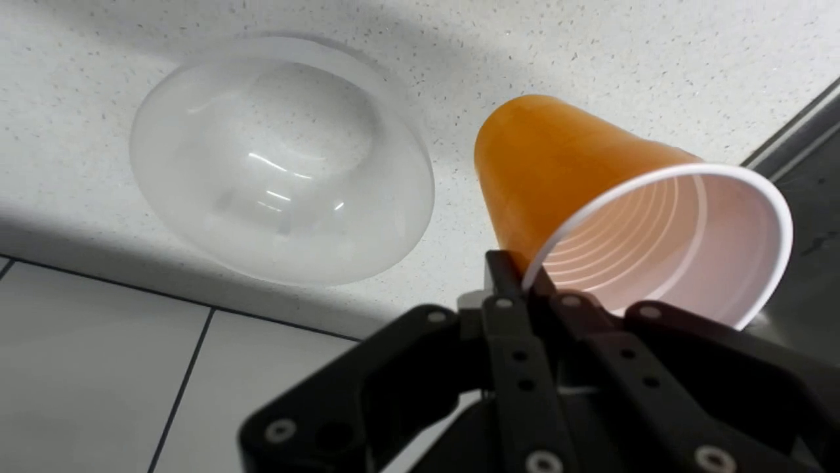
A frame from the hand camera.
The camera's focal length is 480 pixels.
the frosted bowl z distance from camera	41.3 centimeters.
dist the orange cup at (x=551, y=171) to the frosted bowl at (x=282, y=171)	30.0 centimeters.
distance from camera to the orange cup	16.5 centimeters.
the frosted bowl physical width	19.5 centimeters.
